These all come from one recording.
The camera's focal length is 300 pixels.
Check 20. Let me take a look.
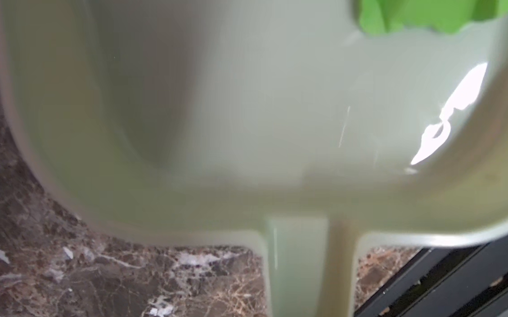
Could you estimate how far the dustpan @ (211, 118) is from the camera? The camera is 9.1 cm from the dustpan @ (211, 118).
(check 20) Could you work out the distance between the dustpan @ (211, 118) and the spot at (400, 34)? They're about 5.5 cm apart.
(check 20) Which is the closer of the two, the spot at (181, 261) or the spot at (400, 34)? The spot at (400, 34) sits closer.
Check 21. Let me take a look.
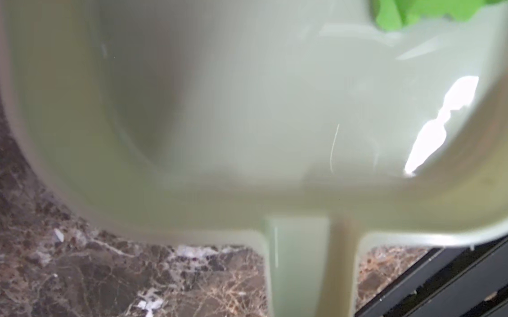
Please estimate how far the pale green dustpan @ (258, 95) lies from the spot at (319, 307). Just about 5.6 cm.
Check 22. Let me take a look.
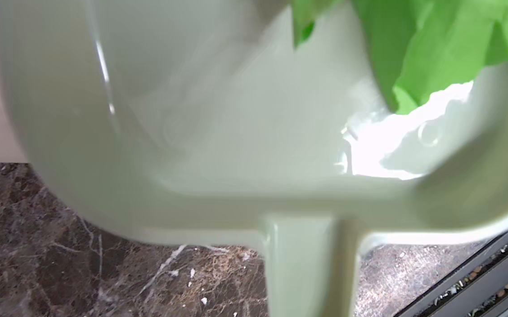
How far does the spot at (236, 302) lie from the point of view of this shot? Roughly 32.2 cm.
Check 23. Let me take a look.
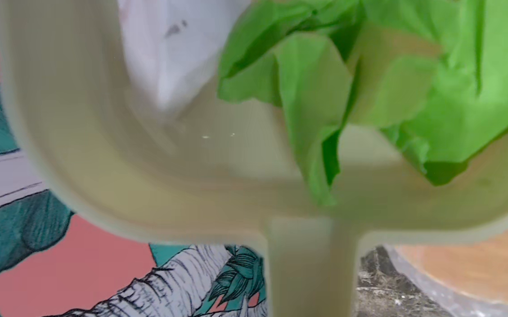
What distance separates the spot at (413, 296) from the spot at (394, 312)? My estimate is 3.6 cm.
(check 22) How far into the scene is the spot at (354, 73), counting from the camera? Close to 7.4 cm.
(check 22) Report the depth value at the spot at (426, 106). The spot at (426, 106) sits about 7.4 cm away.
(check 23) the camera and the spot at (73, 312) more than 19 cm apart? Yes.
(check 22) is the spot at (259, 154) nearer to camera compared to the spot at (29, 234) Yes.
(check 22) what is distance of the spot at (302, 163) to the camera That's 7.8 cm.
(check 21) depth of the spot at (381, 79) 8.2 cm from the camera.
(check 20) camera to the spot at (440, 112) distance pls 8.0 cm.
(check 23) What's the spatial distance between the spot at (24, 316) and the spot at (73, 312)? ~3.8 cm
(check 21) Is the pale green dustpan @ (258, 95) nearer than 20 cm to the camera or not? Yes.
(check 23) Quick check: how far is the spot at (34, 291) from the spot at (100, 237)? About 7.4 cm.
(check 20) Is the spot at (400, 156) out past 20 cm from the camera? No.
